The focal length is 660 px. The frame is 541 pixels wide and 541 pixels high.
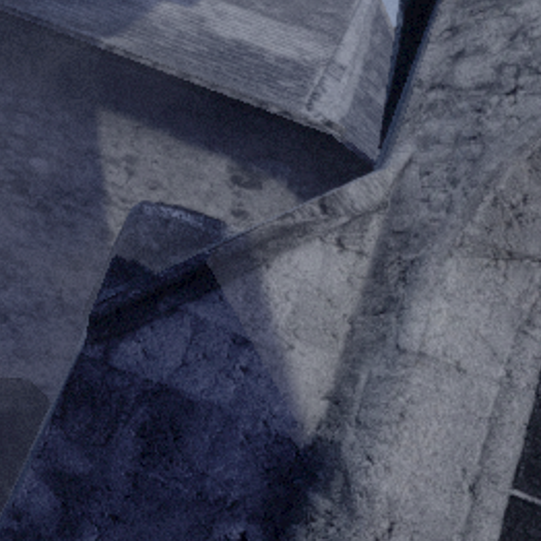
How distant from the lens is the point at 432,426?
9.18 ft

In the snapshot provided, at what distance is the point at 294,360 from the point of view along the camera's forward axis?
310cm

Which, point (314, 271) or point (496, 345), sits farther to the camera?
point (314, 271)

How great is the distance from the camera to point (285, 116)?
5.89 meters

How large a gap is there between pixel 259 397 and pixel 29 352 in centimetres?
371

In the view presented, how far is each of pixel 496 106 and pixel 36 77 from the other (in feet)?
16.5

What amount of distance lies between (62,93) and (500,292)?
5.10 meters

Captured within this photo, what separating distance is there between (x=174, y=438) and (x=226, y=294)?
0.67 m

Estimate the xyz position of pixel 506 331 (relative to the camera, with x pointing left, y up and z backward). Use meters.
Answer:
(-0.99, -0.25, -2.91)

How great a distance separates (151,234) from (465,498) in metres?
1.75

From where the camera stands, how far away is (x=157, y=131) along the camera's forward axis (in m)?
6.50

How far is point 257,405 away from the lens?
9.94ft

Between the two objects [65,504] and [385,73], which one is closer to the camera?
[65,504]

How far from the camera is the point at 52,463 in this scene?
2.77 meters

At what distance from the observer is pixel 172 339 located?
292 centimetres

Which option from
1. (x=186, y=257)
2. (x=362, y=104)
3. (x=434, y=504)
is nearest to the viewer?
(x=434, y=504)

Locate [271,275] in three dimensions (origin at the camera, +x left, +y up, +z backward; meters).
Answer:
(0.01, -0.01, -3.10)

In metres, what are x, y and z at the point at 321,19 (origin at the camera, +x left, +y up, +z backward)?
(-0.67, 3.47, -8.92)

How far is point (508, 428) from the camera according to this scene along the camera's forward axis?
2.85 m

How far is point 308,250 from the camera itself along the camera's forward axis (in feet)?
10.4

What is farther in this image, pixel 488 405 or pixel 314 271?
pixel 314 271

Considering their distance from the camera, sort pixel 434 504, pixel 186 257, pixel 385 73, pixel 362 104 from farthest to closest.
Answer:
pixel 385 73, pixel 362 104, pixel 186 257, pixel 434 504

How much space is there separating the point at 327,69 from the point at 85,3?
2.83 metres
